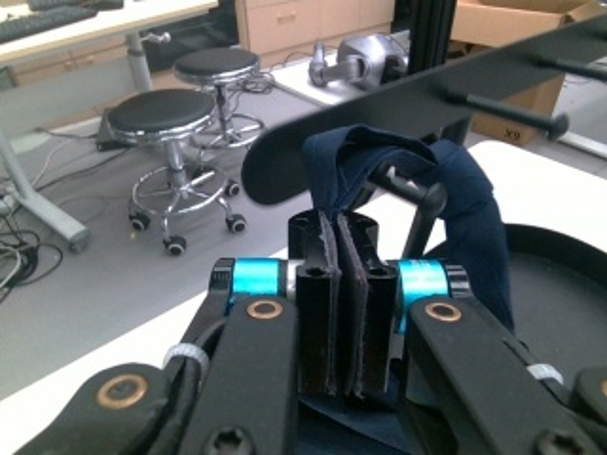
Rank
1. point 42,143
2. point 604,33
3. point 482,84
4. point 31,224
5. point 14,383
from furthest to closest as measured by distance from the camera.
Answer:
point 42,143 → point 31,224 → point 14,383 → point 604,33 → point 482,84

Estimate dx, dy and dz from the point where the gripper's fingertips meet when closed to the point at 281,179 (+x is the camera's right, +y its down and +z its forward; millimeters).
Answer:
(-11, -19, -14)

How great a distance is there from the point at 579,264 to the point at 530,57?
20.8 cm

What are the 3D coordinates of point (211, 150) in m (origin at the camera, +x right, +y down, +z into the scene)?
(-0.376, -0.313, 1.667)

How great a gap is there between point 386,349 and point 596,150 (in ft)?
7.060

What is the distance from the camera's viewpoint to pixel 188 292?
3.918ft

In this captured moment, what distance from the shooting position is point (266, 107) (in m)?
2.253

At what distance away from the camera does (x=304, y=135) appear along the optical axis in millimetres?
102

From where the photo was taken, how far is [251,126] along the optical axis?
1.779 meters

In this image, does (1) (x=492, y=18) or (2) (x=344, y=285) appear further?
(1) (x=492, y=18)

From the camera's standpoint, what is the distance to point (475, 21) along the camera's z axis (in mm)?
1626

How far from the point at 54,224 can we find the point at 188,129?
2.115 ft

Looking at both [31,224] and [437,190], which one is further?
[31,224]

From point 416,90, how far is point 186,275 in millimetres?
1190

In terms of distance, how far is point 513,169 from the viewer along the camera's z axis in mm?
480

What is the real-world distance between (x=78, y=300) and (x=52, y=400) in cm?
103.2

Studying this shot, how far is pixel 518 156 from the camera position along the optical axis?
0.503 m

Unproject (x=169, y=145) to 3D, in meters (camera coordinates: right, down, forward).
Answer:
(-0.423, -0.261, 1.288)

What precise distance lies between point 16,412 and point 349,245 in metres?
0.296

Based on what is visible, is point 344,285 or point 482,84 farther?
point 482,84

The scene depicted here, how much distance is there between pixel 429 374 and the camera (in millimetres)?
65

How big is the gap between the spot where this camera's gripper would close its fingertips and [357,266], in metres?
0.033

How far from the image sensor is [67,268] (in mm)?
1282

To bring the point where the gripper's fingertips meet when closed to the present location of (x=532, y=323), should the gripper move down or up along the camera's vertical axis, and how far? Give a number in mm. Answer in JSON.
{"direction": "down", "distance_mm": 61}

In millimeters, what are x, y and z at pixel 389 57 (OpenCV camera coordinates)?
(431, -851, 2073)

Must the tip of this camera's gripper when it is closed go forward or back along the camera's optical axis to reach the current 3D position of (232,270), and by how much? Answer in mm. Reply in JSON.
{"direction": "back", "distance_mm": 26}

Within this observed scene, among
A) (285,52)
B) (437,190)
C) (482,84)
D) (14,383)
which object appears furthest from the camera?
(285,52)
